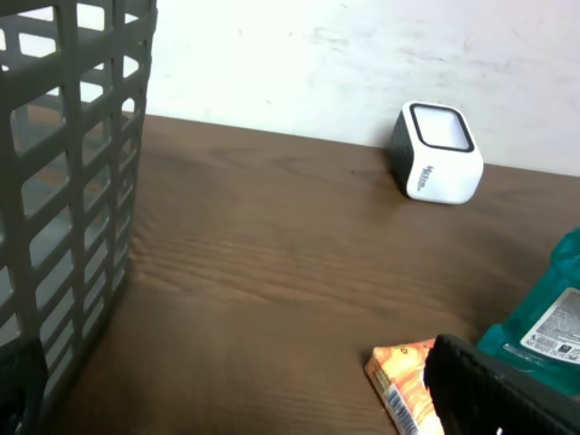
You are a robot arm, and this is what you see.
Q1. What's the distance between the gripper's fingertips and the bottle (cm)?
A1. 26.6 centimeters

